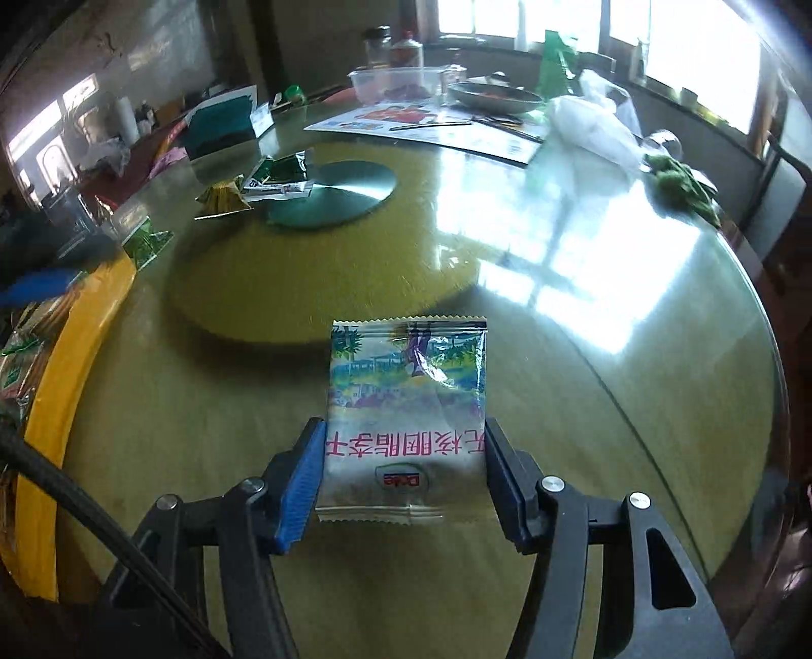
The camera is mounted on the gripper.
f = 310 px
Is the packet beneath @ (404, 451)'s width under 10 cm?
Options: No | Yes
Yes

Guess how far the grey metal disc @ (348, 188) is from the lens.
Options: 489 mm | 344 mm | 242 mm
242 mm

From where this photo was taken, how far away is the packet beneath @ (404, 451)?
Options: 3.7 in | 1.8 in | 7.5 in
3.7 in

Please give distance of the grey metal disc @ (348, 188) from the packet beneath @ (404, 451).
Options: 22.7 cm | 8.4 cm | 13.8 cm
22.7 cm

